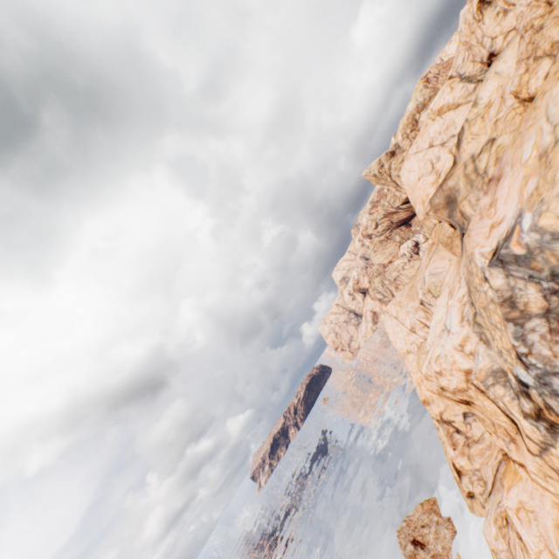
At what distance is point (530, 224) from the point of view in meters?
7.43

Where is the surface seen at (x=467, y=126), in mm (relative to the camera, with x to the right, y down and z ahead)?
(13090, -10660, 19438)

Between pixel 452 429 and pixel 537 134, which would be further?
pixel 452 429

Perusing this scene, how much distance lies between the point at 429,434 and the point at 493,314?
169 feet

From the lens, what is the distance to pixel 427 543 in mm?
34750

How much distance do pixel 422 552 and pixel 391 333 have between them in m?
26.4

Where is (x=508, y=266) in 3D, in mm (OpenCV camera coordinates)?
(7056, -390, 8602)

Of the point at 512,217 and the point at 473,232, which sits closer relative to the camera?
the point at 512,217

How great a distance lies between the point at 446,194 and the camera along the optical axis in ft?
71.8

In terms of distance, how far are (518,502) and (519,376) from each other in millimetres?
15249

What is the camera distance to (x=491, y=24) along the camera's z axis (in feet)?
66.9

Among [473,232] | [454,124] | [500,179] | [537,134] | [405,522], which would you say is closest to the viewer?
[537,134]

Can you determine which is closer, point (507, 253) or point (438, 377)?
point (507, 253)

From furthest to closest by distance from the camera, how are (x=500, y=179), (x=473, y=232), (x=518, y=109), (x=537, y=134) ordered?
(x=518, y=109)
(x=473, y=232)
(x=500, y=179)
(x=537, y=134)

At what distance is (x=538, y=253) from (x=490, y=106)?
15.7 metres

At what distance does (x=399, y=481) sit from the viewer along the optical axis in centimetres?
4944

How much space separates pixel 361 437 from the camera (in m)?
79.2

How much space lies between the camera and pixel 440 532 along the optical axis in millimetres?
34438

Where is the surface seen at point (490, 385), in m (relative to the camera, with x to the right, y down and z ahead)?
(8.47, 4.26, 11.23)

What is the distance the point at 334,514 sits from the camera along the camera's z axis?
6581cm

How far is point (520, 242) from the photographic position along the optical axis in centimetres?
786

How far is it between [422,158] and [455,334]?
26444 millimetres

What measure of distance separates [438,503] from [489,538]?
18869 millimetres
